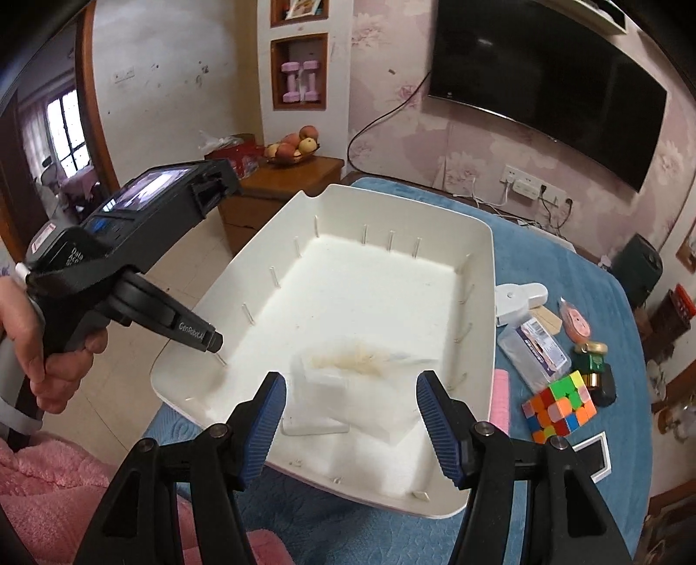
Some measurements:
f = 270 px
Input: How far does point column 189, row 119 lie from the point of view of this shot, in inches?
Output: About 58.2 inches
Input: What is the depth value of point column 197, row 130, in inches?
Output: About 63.8 inches
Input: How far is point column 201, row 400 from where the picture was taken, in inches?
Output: About 8.3 inches
